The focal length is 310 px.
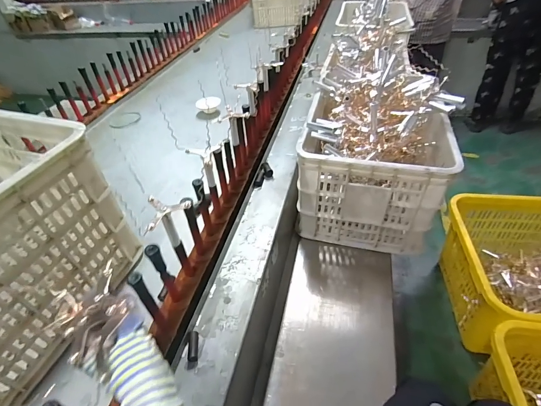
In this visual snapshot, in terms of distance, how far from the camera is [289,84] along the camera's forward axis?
4.040 ft

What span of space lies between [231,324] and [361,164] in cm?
43.3

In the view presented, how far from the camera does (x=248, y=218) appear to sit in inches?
28.48

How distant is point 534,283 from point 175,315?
4.526ft

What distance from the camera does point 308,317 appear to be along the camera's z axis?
2.361 feet

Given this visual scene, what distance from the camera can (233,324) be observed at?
0.53 meters

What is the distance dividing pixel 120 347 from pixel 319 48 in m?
1.39

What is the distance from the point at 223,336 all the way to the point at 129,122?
3.081ft

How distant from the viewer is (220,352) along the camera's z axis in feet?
1.62

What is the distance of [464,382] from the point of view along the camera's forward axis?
1.17 metres

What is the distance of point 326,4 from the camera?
7.080 feet

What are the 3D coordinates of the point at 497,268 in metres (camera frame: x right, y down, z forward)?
(1.007, 0.292, 1.363)

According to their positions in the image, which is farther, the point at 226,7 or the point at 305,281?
the point at 226,7

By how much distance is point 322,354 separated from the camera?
2.160 ft

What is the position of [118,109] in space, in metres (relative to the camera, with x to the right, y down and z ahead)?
(-0.598, -0.368, 1.213)

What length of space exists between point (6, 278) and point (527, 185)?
7.802ft

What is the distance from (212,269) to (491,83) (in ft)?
8.53

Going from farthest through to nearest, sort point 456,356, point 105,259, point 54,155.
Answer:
point 456,356 > point 105,259 > point 54,155

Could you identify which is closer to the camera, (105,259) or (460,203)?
(105,259)

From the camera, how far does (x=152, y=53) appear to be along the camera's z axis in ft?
4.85

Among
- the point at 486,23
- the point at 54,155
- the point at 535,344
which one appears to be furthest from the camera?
the point at 486,23

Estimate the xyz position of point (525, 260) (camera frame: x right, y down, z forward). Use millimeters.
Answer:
(1066, 240, 1288)

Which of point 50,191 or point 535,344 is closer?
point 50,191
